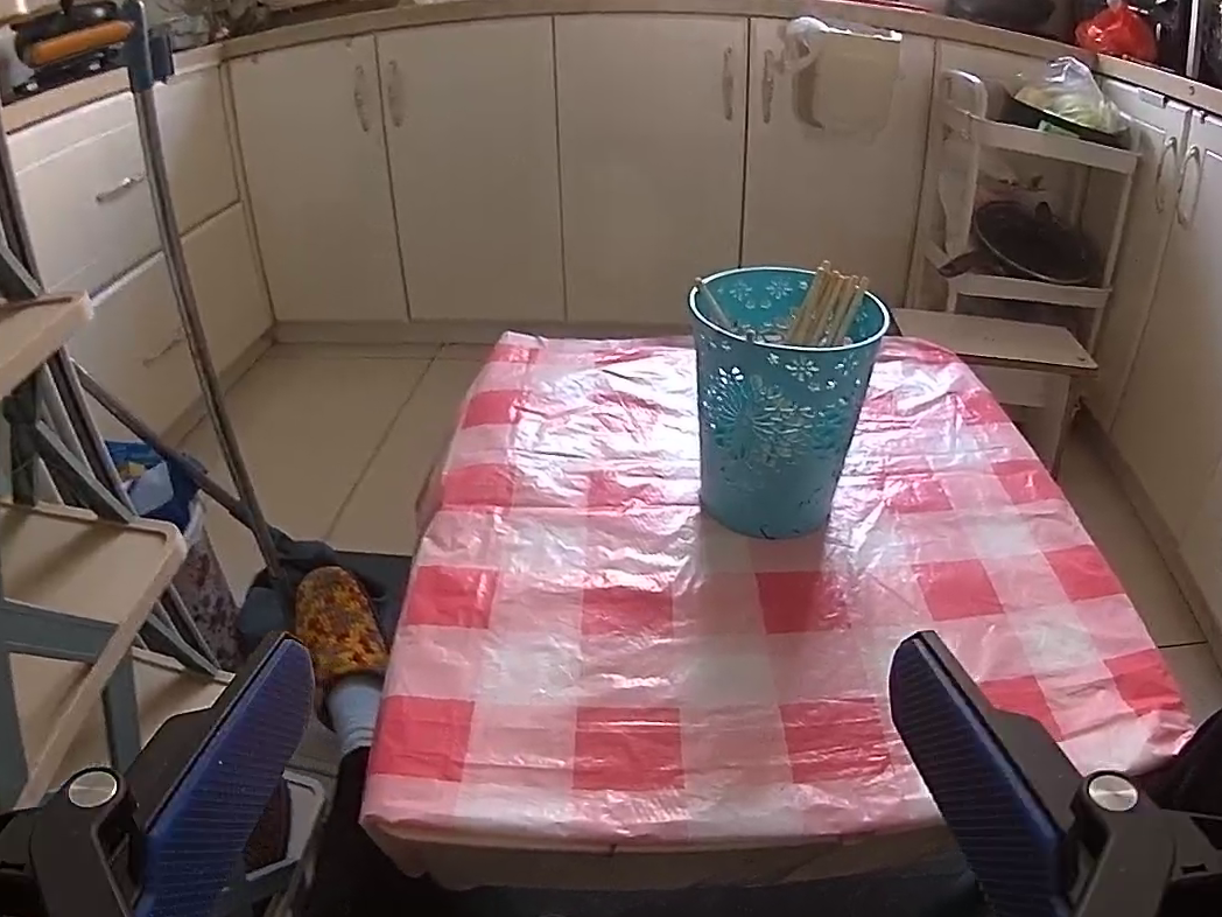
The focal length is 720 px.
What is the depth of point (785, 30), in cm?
114.2
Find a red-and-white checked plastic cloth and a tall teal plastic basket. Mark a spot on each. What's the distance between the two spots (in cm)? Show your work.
Red-and-white checked plastic cloth: at (617, 670), depth: about 40.2 cm
Tall teal plastic basket: at (779, 412), depth: about 43.0 cm
Gap in the image plane: about 18.1 cm
Depth gap = 43.0 - 40.2 = 2.8 cm
Straight-line distance = sqrt(gap in the image plane^2 + depth gap^2) = sqrt(18.1^2 + 2.8^2) = 18.3 cm
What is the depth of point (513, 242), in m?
1.488
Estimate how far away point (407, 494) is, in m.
1.236
